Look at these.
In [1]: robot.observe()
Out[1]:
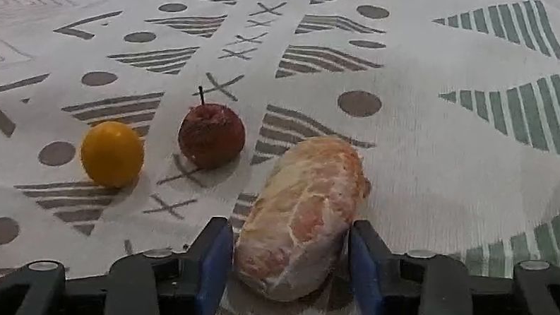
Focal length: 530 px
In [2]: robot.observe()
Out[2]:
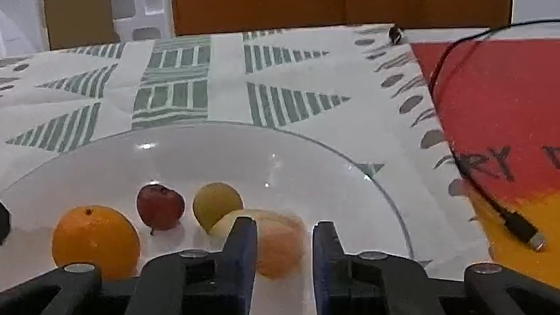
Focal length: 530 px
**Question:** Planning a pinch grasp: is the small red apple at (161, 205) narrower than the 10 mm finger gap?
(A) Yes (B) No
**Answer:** (B)

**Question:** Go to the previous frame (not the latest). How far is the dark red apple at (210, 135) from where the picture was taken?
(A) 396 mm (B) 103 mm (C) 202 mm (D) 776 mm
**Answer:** (C)

